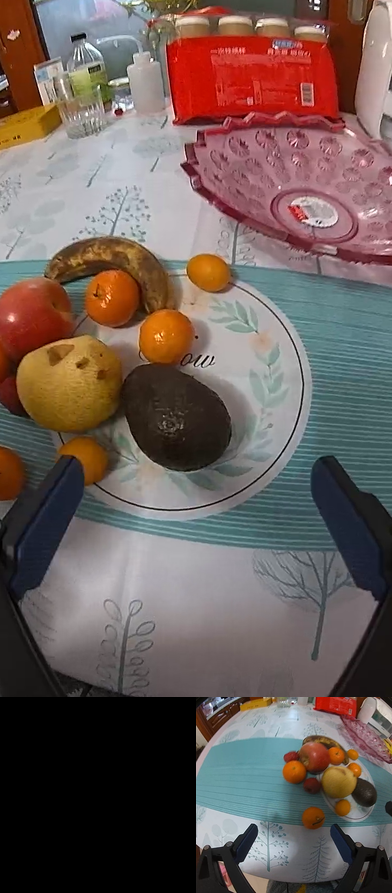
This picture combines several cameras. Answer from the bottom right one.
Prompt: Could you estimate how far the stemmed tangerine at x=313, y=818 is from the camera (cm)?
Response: 14.2 cm

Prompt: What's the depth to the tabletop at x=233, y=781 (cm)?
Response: 18.5 cm

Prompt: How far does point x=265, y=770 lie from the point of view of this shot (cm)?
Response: 19.8 cm

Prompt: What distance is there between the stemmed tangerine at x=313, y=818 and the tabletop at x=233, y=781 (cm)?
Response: 19.3 cm

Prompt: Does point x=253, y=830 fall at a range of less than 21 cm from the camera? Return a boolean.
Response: True

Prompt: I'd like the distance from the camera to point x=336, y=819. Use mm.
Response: 176 mm

